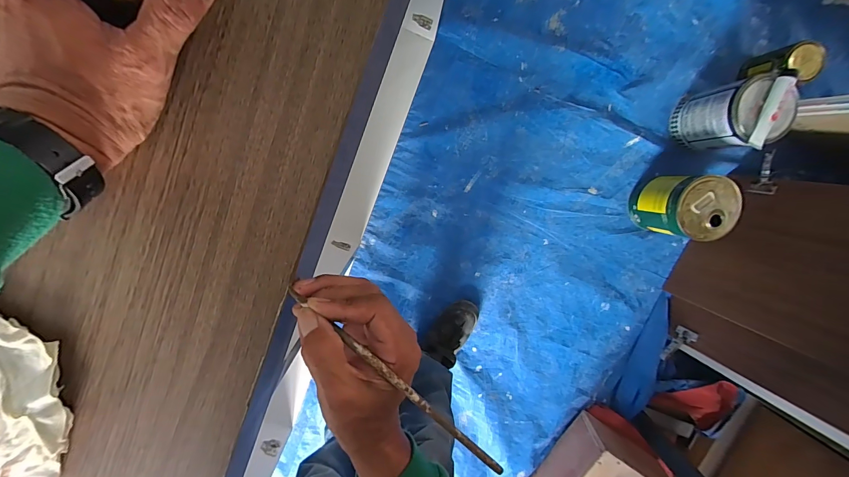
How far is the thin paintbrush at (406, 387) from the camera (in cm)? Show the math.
Opposite edges: (289, 289), (502, 473)
True size across the line of sight: about 19.6 cm
Size in pixels = sqrt((502 - 289)^2 + (473 - 289)^2) = 281 px
Focal length: about 360 px
Depth = focal length * true size / size in pixels = 360 * 19.6 / 281 = 25.1 cm
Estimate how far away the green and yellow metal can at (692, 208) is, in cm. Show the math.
Opposite edges: (628, 208), (742, 208)
True size across the line of sight: about 30.6 cm
Size in pixels = 742 - 628 = 114 px
Depth = focal length * true size / size in pixels = 360 * 30.6 / 114 = 96.6 cm
